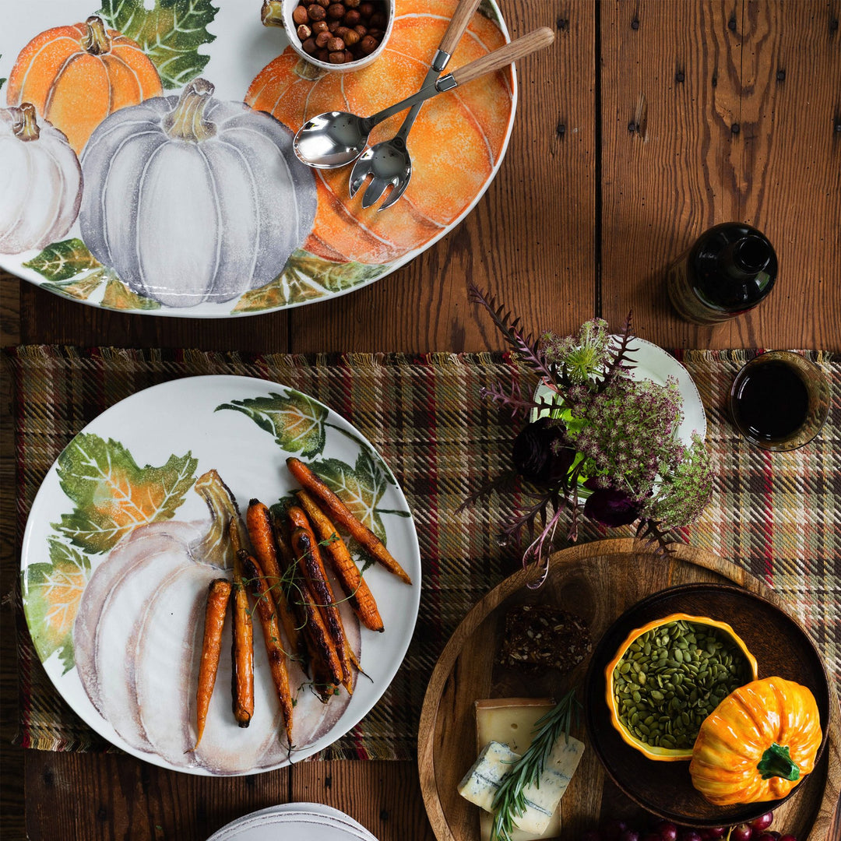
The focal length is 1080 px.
width check, the flower bouquet vs 0.12 metres: is it wider
True or false?

true

Estimate the distance between the camera and the dark wooden bowl at column 770, row 658.

around 0.921 metres

Pick the nearer of the plaid table runner and the flower bouquet.

the flower bouquet

What's the plaid table runner's width?

around 0.368 metres

Estimate depth: the serving spoon at column 353, row 129.

around 0.900 metres

real length of the serving spoon at column 353, row 129?

around 0.235 metres

